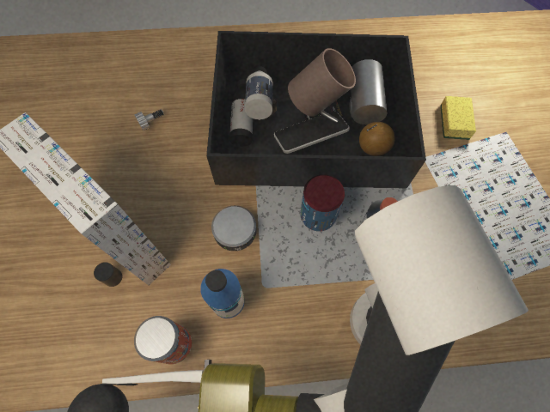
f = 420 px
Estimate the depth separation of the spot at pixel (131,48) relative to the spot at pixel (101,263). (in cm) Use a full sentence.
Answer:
The distance from the camera to the spot at pixel (131,48) exceeds that to the spot at pixel (101,263) by 25.8 cm.
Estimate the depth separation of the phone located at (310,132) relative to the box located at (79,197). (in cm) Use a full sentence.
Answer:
The distance from the camera to the phone located at (310,132) exceeds that to the box located at (79,197) by 32.4 cm.
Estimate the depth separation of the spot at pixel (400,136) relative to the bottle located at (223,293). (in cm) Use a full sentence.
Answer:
The distance from the camera to the spot at pixel (400,136) exceeds that to the bottle located at (223,293) by 26.4 cm.
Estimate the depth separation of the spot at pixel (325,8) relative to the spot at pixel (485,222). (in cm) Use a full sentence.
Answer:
The distance from the camera to the spot at pixel (325,8) exceeds that to the spot at pixel (485,222) by 104.9 cm.
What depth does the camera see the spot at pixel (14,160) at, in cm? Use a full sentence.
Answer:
The distance from the camera to the spot at pixel (14,160) is 55.1 cm.
